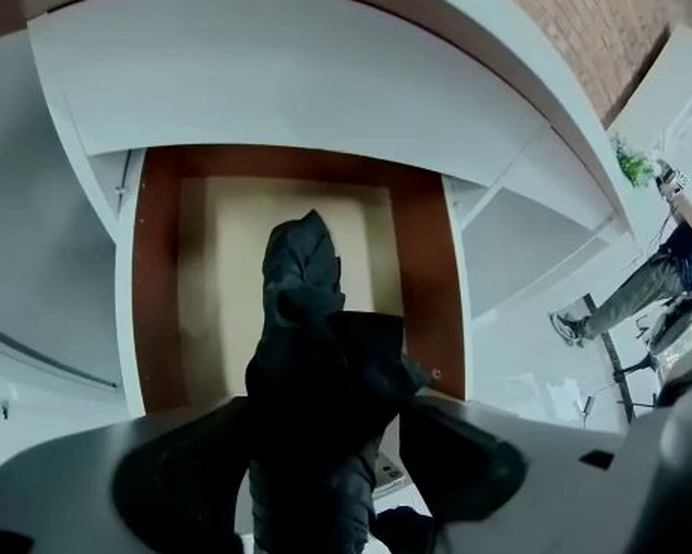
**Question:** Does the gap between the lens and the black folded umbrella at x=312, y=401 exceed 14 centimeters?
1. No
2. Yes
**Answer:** 1

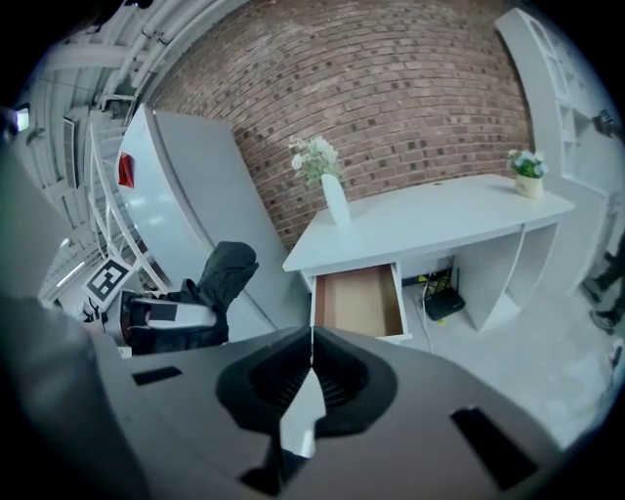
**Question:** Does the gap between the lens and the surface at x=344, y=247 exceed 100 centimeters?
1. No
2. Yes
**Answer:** 1

